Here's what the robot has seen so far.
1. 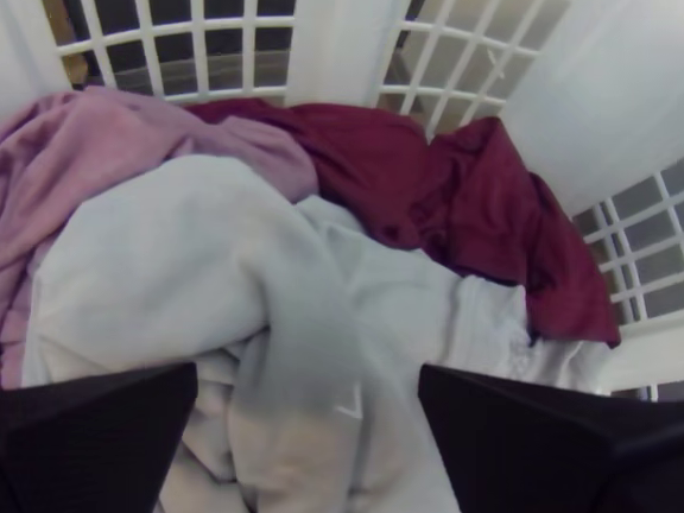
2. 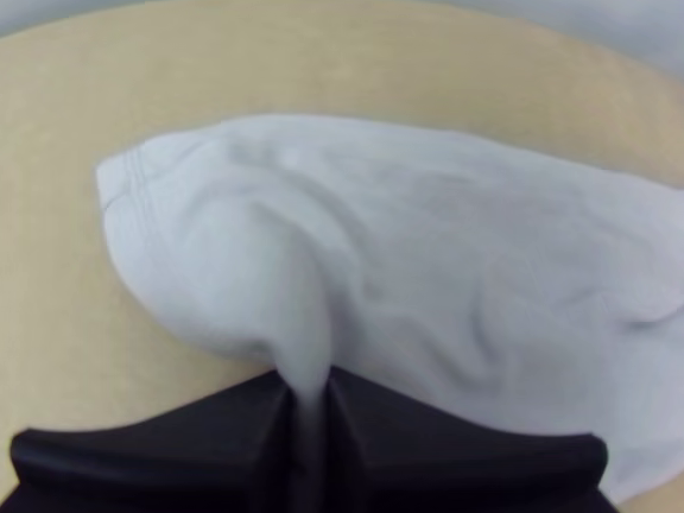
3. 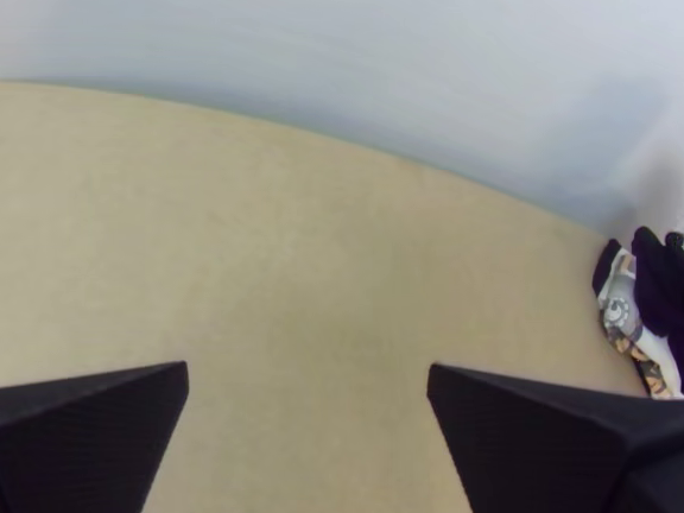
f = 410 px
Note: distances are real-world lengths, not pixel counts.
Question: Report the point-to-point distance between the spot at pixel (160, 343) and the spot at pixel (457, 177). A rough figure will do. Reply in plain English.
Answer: Roughly 0.46 metres in a straight line.

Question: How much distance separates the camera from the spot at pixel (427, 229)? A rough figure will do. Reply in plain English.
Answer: 0.50 metres from the camera.

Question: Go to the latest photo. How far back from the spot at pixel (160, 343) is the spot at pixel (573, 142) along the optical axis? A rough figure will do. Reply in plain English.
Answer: The spot at pixel (573, 142) is farther by 0.28 metres.

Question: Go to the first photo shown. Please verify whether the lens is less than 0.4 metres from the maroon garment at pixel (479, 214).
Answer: yes

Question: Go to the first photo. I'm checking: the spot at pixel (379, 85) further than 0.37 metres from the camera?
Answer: no

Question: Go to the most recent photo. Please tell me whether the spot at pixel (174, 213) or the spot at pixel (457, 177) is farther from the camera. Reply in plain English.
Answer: It's the spot at pixel (457, 177).

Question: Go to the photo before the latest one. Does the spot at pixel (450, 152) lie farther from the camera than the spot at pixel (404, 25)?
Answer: no

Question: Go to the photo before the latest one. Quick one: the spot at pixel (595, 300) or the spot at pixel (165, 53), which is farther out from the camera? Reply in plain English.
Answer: The spot at pixel (165, 53) is farther.

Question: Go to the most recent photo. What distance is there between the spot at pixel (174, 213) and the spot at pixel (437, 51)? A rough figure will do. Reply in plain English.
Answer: Best guess: 0.35 metres.

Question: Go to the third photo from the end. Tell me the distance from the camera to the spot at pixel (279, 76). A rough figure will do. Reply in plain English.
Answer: I'd estimate 0.17 metres.

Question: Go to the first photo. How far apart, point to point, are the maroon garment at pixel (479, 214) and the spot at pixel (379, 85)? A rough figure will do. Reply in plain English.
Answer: The distance is about 0.08 metres.

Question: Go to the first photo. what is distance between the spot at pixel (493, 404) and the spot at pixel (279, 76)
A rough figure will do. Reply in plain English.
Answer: The distance is about 0.16 metres.

